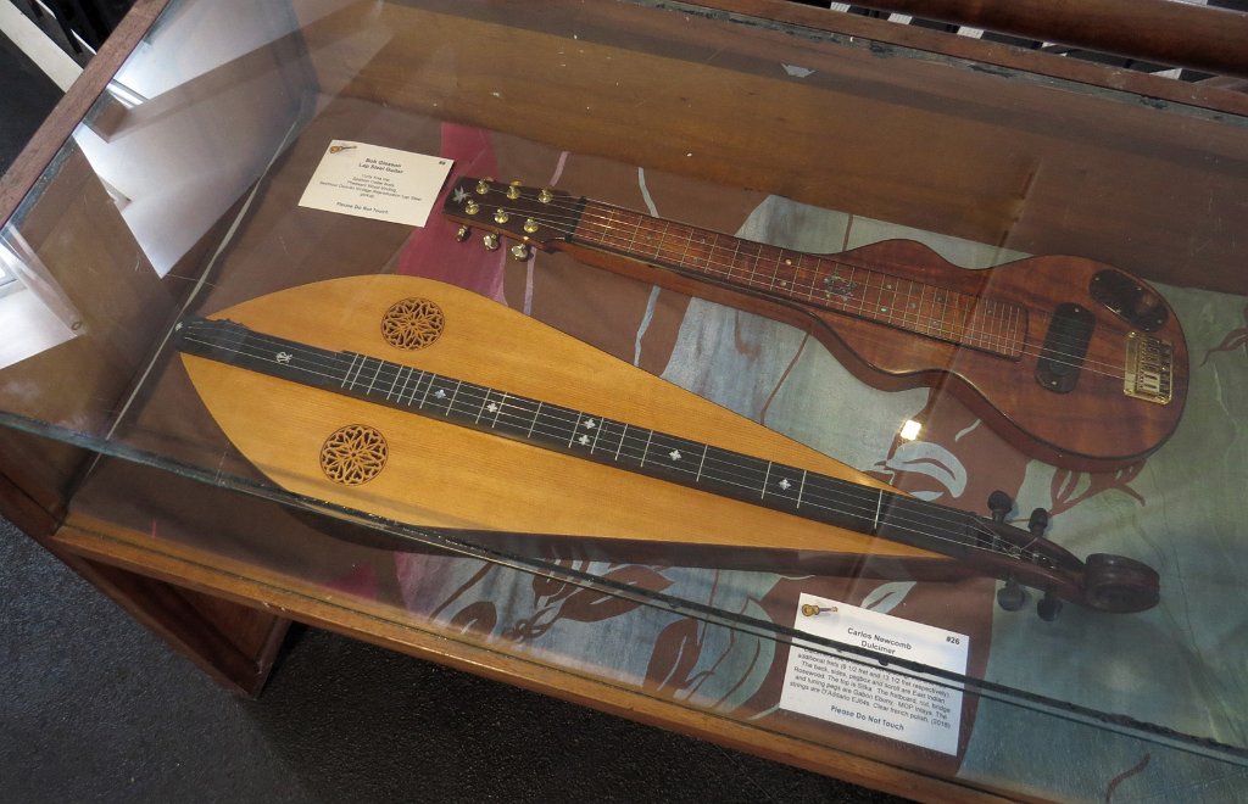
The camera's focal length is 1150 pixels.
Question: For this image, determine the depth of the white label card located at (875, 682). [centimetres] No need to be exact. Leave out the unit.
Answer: 92

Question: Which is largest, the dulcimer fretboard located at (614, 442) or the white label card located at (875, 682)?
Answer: dulcimer fretboard

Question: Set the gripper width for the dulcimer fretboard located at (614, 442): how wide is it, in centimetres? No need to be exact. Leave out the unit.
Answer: 3

